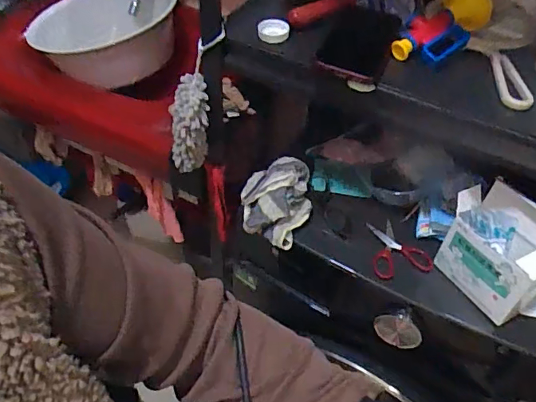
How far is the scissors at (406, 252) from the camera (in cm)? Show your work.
Opposite edges: (371, 224), (380, 279)
Real size across the view ~ 8.1 cm
Size in pixels = sqrt((380 - 371)**2 + (279 - 224)**2) = 56 px
Focal length ~ 470 px
Depth = focal length * real size / size in pixels = 470 * 8.1 / 56 = 68.0 cm
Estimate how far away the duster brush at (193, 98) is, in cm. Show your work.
Opposite edges: (200, 37), (180, 173)
Real size across the view ~ 19.4 cm
Size in pixels = sqrt((200 - 180)**2 + (173 - 37)**2) = 137 px
Depth = focal length * real size / size in pixels = 470 * 19.4 / 137 = 66.6 cm
